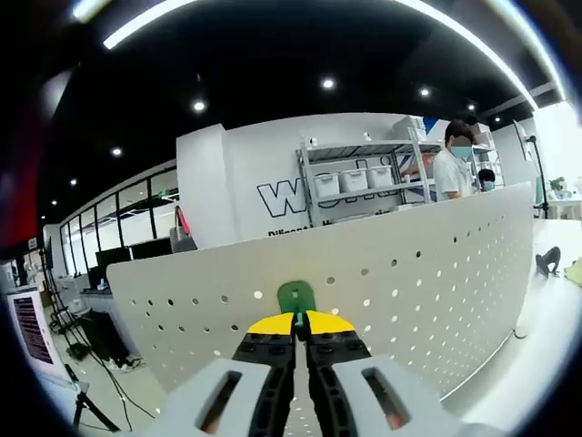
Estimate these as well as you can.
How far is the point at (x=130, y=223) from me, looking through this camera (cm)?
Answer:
about 278.1 centimeters
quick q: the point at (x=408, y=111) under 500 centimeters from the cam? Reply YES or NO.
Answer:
YES
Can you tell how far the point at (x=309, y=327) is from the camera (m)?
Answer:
about 0.086 meters
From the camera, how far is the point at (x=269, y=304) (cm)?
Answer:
about 12.8 centimeters
